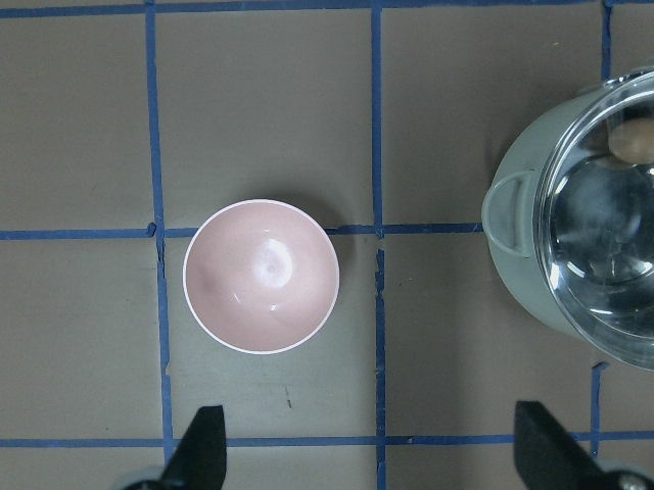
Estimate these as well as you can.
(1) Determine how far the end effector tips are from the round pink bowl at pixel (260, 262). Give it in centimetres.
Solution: 36.5 cm.
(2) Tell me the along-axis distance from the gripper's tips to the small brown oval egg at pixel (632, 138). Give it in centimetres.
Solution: 28.6 cm.
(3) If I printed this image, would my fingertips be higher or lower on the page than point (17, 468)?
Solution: Higher.
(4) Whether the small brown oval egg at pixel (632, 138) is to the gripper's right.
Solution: Yes.
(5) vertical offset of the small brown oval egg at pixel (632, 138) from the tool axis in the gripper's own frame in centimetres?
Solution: Up 12.8 cm.
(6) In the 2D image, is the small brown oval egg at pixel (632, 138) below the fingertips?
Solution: No.
